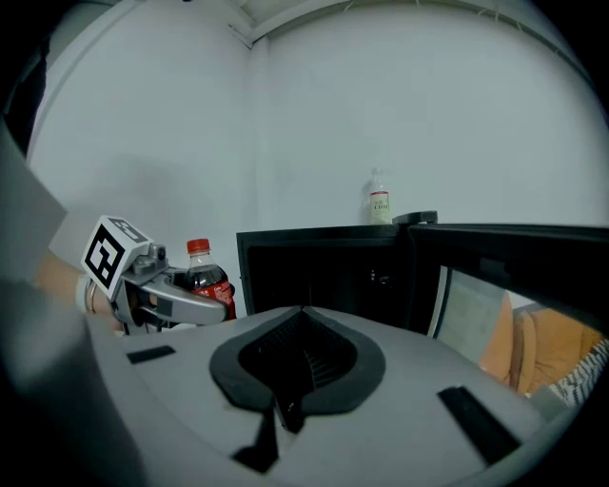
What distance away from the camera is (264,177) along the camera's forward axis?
2.289 feet

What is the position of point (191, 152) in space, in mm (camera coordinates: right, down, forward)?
(-492, -380, 471)

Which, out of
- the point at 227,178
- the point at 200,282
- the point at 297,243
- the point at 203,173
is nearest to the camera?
the point at 200,282

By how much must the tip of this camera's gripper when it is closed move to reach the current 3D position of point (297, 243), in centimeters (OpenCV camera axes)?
(-0.8, -4.7, 16.4)

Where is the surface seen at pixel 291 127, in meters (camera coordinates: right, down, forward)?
(-0.067, -0.562, 0.613)

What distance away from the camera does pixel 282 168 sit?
0.66m

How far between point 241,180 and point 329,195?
51.2 cm

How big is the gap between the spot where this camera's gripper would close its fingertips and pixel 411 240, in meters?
0.16

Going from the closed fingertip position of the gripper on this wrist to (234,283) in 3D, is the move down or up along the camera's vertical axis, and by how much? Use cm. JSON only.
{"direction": "down", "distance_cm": 17.2}

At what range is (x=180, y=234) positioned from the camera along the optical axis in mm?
456

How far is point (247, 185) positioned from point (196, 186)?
0.887 ft

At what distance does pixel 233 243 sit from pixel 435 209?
0.89 metres

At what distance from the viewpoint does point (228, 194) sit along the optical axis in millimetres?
661

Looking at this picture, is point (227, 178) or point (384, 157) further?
point (227, 178)

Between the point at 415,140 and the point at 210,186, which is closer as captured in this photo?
the point at 415,140

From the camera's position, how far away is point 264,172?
69.6 cm

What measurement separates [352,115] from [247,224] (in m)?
0.73

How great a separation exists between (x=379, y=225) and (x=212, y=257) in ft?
2.15

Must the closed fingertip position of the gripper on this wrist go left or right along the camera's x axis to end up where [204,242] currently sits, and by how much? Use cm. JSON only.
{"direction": "left", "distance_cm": 12.5}

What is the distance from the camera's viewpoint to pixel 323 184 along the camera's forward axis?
0.59 metres

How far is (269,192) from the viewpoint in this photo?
0.69 meters

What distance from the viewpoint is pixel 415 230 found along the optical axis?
0.15 meters

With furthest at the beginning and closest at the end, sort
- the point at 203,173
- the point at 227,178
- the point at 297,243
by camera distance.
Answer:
the point at 227,178 > the point at 203,173 > the point at 297,243

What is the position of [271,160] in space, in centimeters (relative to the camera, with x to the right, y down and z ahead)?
(-17.1, -41.0, 67.3)

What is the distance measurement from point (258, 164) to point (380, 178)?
600 mm

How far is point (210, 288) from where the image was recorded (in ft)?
0.48

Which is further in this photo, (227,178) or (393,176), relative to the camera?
(227,178)
